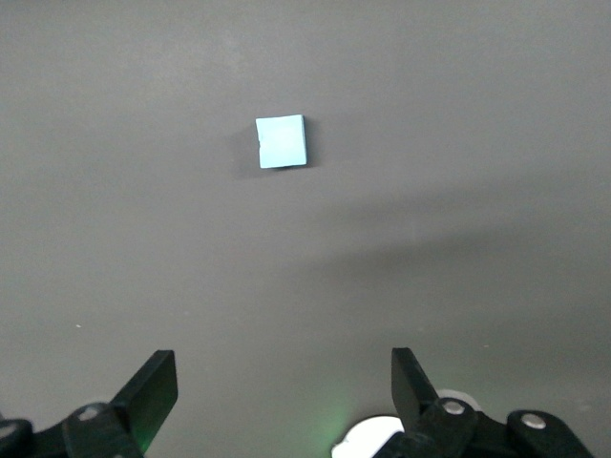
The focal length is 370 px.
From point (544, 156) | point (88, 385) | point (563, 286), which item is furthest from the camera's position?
point (88, 385)

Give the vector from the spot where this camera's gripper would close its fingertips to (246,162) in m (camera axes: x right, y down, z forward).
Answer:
(-0.079, -0.164, 0.370)

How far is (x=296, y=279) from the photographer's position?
23.13 inches

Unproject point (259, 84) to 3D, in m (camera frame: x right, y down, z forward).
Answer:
(-0.067, -0.203, 0.503)

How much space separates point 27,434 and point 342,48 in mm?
507

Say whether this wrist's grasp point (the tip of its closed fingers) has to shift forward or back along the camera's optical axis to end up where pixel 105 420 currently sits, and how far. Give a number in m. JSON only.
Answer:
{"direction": "back", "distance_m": 0.063}

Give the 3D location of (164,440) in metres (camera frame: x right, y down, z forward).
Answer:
(-0.269, 0.387, 0.685)

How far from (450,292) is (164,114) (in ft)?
1.667

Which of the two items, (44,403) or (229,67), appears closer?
(229,67)

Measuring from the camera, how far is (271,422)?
2.201ft

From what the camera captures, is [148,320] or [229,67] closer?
[229,67]

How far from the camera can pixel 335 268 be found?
581 mm

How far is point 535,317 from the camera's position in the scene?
0.604 meters

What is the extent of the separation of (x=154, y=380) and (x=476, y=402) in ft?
2.234

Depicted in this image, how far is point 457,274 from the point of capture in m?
0.583

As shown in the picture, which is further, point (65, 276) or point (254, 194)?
point (65, 276)

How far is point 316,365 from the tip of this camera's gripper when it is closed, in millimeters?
499

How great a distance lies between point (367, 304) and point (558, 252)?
1.013ft

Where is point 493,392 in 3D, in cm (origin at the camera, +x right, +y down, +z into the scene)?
(32.6, 28.2, 64.8)

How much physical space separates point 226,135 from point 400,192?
264mm

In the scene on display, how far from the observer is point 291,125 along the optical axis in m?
0.461

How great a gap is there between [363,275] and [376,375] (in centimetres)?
19.1

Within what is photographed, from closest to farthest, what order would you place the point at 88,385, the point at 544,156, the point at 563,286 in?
the point at 544,156
the point at 563,286
the point at 88,385

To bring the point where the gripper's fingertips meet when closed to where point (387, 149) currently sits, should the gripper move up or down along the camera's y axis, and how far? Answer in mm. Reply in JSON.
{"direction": "up", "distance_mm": 182}

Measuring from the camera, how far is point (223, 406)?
66.1 centimetres

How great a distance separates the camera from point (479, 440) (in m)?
0.099

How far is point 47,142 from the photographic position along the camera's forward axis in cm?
52.7
